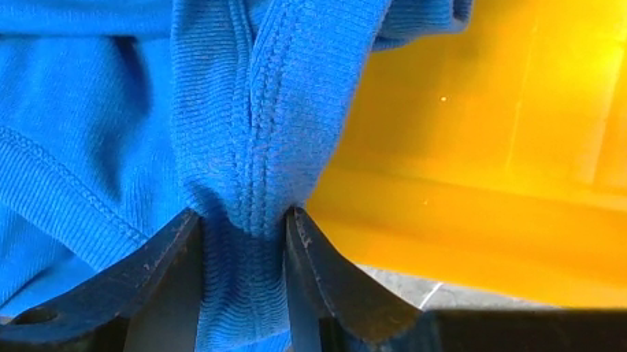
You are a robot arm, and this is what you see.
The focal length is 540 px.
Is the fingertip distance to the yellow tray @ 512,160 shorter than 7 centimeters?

no

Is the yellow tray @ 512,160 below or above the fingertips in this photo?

above

